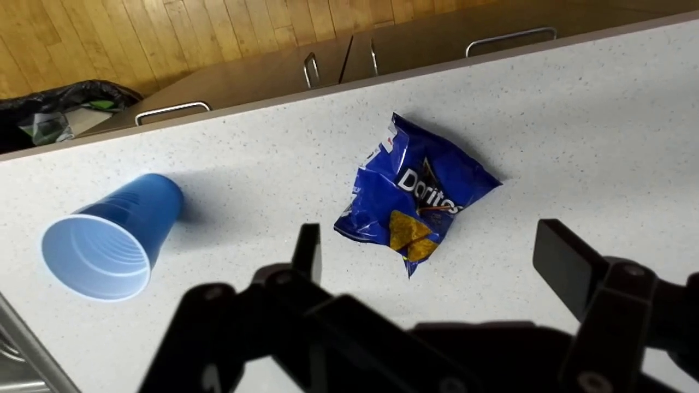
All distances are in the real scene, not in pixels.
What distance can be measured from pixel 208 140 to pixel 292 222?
0.413ft

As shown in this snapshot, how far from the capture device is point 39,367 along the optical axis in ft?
1.924

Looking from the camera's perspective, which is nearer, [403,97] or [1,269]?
[403,97]

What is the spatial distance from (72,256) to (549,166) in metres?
0.467

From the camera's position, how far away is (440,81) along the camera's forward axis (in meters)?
0.375

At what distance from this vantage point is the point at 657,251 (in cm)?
45.1

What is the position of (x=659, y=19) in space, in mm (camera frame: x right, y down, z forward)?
(270, -156, 352)

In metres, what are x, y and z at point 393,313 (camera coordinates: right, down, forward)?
(0.052, 0.149, 0.513)

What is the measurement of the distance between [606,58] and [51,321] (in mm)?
725

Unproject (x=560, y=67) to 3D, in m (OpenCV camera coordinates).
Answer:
(0.189, -0.118, 0.364)

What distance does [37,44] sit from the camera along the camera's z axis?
4.062 ft

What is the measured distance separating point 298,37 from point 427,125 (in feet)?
3.093

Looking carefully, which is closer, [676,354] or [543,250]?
[676,354]

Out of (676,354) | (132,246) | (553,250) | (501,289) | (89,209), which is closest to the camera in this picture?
(676,354)

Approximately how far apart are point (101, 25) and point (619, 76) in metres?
1.370

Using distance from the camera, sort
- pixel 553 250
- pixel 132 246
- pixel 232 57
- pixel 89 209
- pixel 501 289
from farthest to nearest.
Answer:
pixel 232 57 > pixel 501 289 > pixel 132 246 > pixel 89 209 > pixel 553 250

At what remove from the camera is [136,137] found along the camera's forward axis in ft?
1.366

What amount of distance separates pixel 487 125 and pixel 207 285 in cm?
34.6

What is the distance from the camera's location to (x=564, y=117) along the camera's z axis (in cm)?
38.5

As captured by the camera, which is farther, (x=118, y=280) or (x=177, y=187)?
(x=177, y=187)

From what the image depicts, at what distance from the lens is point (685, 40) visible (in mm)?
348

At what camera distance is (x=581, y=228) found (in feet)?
1.449

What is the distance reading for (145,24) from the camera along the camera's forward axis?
120.2 cm
